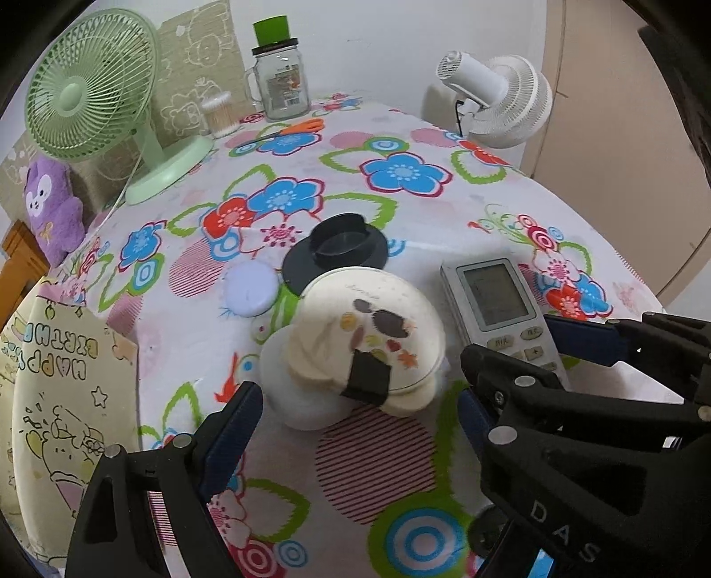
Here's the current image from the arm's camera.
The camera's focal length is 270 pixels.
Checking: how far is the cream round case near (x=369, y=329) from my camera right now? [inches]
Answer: 4.8in
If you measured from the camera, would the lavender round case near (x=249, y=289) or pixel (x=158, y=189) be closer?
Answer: The lavender round case near (x=249, y=289)
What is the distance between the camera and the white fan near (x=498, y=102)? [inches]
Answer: 17.1in
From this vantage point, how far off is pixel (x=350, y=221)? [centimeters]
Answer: 17.0cm
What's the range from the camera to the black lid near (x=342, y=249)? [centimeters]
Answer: 16.2cm
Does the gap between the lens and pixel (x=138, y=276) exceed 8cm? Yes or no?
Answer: Yes
